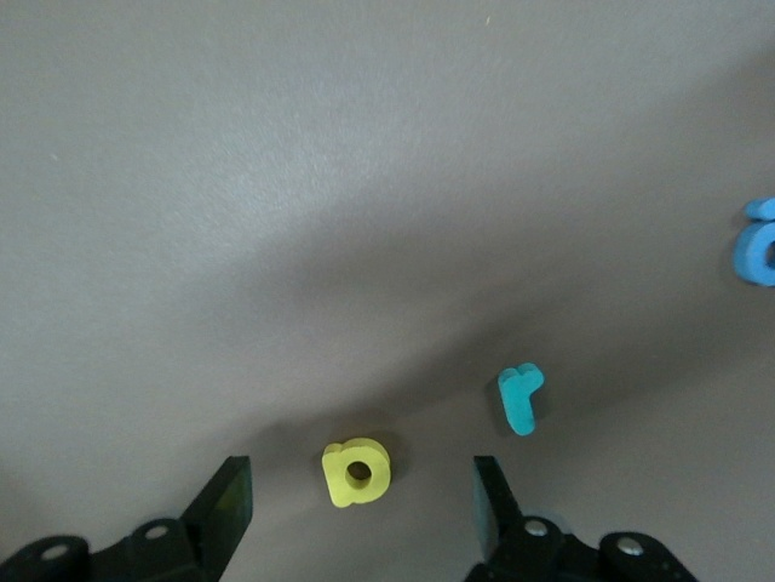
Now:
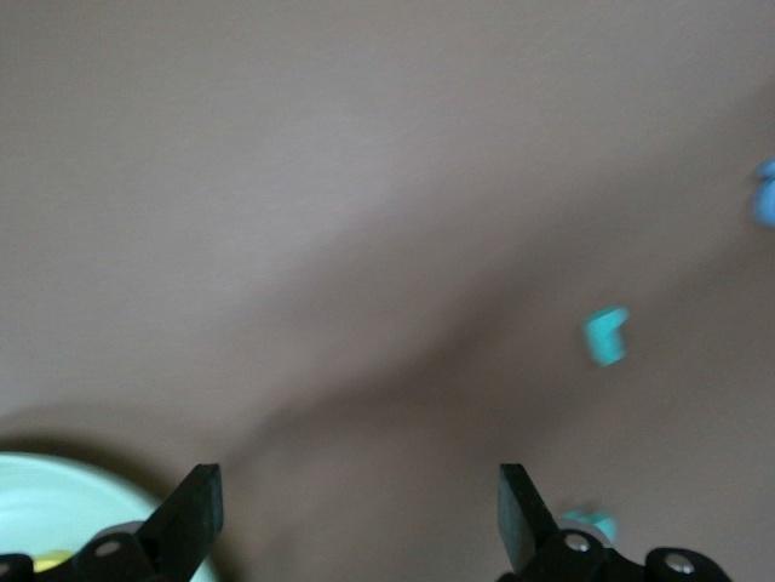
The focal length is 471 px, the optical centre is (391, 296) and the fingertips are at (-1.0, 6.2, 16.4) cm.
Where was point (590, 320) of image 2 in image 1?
[505, 376]
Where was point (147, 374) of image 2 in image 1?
out of view
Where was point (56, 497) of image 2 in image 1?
out of view
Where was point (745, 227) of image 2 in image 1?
[720, 282]
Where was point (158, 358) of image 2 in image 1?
out of view
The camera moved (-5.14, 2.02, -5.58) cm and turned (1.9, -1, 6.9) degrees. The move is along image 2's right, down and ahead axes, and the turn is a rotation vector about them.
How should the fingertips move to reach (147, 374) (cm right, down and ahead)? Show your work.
In image 1: out of view, so can't triangulate
Depth by eye: about 23.0 cm
Right of the camera = (x - centre x) * depth / focal length = (147 - 391) * 23.0 / 471 = -11.9 cm
Down from the camera = (y - centre y) * depth / focal length = (374 - 296) * 23.0 / 471 = 3.8 cm
From the fingertips = (right, down, depth) - fingertips = (-11.9, 3.8, 23.0) - (-1.0, 6.2, 16.4) = (-10.9, -2.4, 6.6) cm
Would the fingertips close on that exact spot? no
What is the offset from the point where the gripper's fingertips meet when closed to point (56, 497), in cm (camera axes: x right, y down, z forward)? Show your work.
In image 1: out of view, so can't triangulate
Depth by eye: about 22.7 cm
Right of the camera: about -16.3 cm
Down from the camera: about 9.8 cm
From the fingertips = (right, down, depth) - fingertips = (-16.3, 9.8, 22.7) - (-1.0, 6.2, 16.4) = (-15.3, 3.6, 6.3) cm
Would the fingertips close on that exact spot? no
